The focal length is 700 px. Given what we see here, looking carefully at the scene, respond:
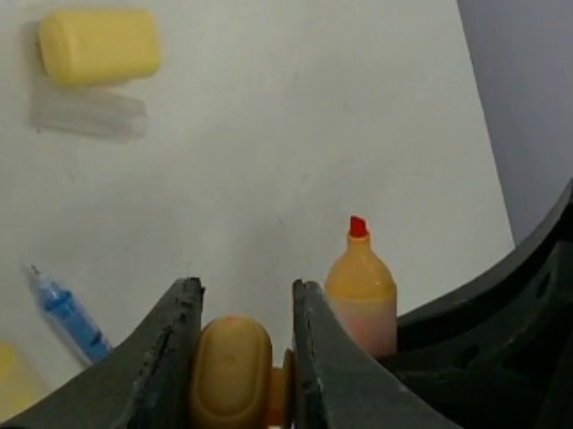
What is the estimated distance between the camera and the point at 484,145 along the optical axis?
53.7 centimetres

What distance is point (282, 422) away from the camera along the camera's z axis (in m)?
0.121

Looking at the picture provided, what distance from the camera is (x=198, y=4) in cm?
27.7

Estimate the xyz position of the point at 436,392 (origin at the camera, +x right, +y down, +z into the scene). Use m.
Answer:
(0.043, 0.050, 0.199)

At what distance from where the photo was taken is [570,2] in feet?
1.687

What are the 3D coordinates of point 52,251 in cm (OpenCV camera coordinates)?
(-7.3, 1.2, 21.8)

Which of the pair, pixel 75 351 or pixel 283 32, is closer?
pixel 75 351

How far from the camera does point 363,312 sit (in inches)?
8.66

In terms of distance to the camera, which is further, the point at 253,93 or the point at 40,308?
the point at 253,93

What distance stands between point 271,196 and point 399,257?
0.126 m

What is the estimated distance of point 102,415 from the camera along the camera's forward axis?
0.265 ft

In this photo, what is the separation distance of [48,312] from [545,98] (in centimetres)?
46.0

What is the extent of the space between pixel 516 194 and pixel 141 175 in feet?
1.430

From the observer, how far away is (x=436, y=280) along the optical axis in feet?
1.477

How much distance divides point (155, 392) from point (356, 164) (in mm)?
293

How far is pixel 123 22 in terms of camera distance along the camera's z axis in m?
0.226

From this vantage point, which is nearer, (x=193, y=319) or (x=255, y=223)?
(x=193, y=319)

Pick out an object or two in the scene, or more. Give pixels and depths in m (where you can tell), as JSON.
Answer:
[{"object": "clear cap", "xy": [89, 113]}, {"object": "yellow cap", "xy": [98, 47], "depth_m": 0.218}, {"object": "orange cap", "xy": [228, 394], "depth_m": 0.116}]
